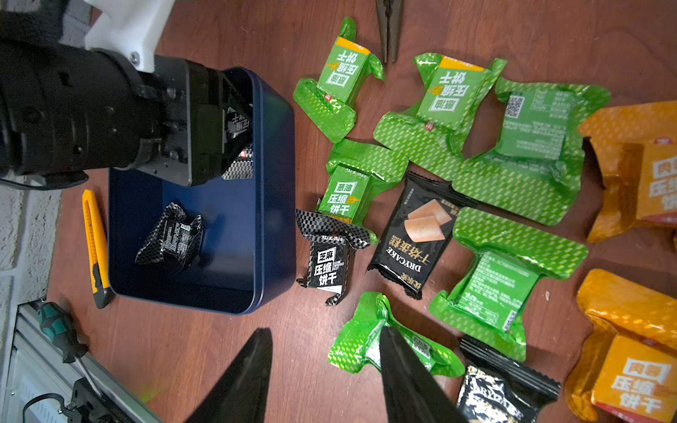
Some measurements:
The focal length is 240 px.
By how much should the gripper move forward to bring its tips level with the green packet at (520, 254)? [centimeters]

6.6 cm

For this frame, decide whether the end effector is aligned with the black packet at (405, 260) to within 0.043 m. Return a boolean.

False

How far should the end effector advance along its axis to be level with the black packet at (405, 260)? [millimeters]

80 mm

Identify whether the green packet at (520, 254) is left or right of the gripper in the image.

Right

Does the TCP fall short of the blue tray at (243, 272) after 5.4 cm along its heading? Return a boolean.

True

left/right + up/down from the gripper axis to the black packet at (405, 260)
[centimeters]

5.5 cm to the right, 2.3 cm down

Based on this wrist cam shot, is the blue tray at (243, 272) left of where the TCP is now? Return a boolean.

True

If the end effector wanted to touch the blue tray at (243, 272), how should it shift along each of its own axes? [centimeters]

9.2 cm to the left, 7.7 cm down, 13.1 cm forward

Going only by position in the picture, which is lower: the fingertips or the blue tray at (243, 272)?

The fingertips

